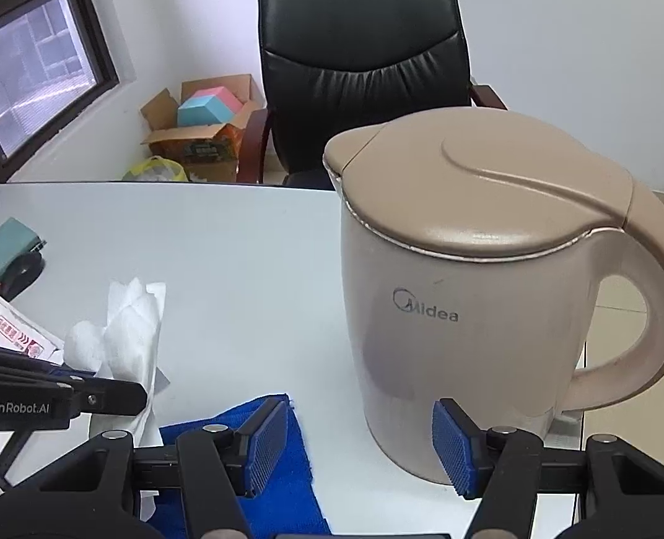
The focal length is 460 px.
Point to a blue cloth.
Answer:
(271,489)

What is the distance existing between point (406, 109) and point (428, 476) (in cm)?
93.8

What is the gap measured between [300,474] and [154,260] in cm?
35.5

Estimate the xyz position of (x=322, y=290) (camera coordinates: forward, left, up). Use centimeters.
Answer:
(47.8, 1.0, -2.2)

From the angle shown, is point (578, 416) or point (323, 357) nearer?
point (578, 416)

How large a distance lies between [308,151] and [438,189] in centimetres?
100.6

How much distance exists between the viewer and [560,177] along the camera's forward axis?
0.587 ft

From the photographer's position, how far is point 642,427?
0.97m

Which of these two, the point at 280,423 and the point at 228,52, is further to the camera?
the point at 228,52

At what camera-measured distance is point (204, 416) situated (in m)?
0.39

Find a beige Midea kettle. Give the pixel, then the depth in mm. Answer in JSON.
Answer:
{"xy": [482, 303], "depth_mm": 183}

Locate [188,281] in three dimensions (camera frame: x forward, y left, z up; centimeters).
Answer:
(52.3, 16.8, -1.2)

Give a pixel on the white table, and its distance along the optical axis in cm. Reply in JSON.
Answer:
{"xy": [240, 260], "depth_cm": 53.5}

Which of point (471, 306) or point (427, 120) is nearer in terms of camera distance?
point (471, 306)

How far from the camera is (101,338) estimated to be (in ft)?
0.81

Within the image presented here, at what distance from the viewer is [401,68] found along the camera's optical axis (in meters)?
1.03

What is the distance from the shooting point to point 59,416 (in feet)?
0.53

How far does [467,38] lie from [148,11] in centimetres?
125.1

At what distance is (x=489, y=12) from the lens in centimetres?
130.2

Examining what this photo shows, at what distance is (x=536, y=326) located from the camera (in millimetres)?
191

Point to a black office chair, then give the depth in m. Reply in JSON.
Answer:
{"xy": [364, 56], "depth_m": 1.026}
